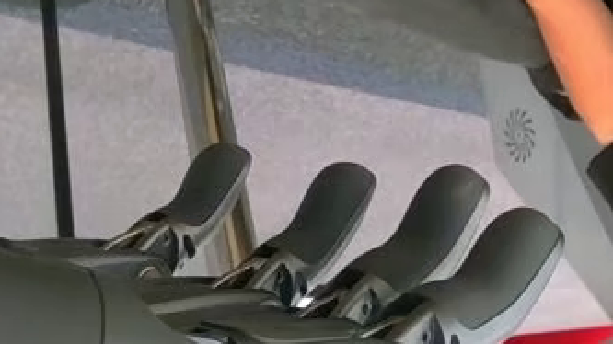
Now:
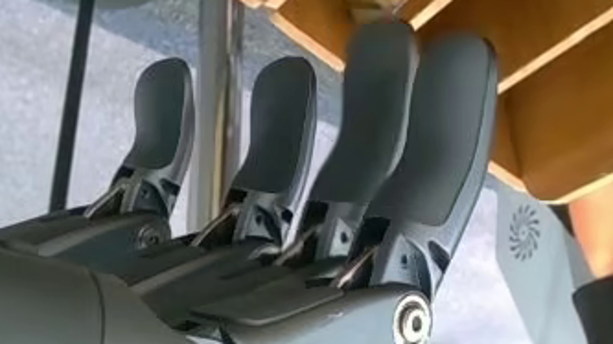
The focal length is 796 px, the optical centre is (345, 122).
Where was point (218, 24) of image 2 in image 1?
out of view
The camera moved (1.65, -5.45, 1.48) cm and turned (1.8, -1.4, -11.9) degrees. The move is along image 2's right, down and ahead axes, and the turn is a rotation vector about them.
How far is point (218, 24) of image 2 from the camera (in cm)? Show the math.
Same point in image 1: out of view, so can't triangulate
Estimated depth ~ 106.7 cm
